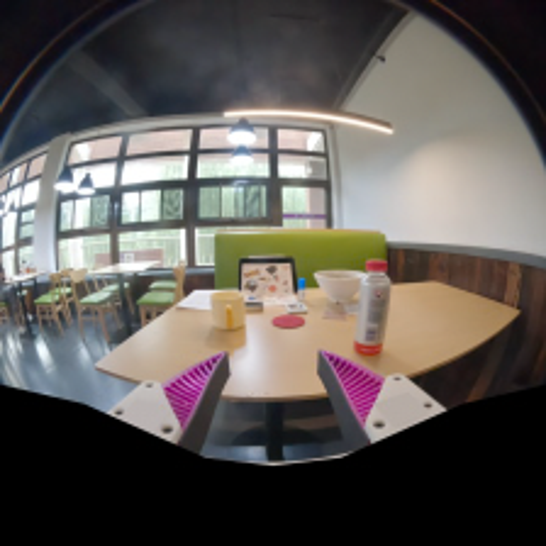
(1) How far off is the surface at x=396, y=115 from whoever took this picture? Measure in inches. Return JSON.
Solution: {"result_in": 50.1}
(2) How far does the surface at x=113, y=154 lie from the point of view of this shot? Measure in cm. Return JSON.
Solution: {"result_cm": 230.8}
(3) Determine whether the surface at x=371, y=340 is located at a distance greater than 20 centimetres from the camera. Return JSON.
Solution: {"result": true}
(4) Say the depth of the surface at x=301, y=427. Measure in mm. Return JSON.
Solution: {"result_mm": 902}
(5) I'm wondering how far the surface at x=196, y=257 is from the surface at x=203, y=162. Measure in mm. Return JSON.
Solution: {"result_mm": 1508}
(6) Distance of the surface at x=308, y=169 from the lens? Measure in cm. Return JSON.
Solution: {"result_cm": 318.9}
